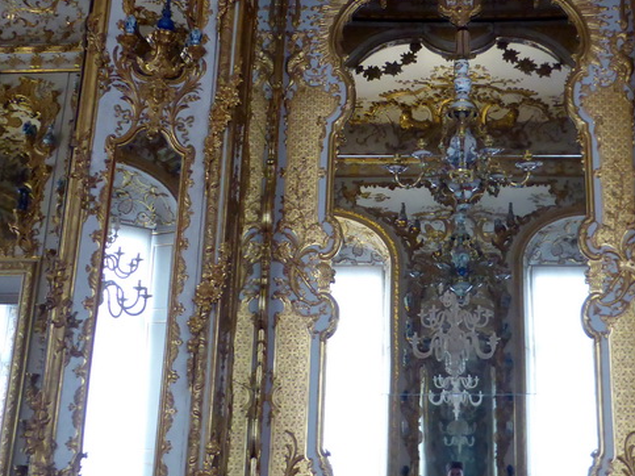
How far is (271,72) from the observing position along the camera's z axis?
5.19 meters

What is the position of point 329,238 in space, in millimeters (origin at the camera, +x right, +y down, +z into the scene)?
(61, 1, 4972)

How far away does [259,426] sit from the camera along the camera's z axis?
15.9 feet

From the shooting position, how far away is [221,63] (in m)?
4.61

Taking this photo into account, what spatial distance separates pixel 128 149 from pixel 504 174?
1726 millimetres

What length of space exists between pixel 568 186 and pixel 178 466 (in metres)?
2.16

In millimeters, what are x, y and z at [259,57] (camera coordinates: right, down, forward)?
(-286, -899, 5120)

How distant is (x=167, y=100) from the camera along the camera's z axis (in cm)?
452

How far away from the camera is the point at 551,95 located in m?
4.95

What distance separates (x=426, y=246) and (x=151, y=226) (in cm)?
126

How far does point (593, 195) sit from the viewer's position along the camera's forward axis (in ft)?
15.8

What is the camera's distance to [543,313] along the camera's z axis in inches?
185

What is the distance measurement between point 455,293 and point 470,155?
2.19 ft

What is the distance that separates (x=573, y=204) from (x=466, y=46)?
0.96m

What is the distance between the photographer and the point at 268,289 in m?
4.96

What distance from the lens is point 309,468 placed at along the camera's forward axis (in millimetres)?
4751

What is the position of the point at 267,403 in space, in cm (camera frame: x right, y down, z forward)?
(-22, 75, 486)

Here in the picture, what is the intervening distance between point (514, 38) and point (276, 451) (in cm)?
230
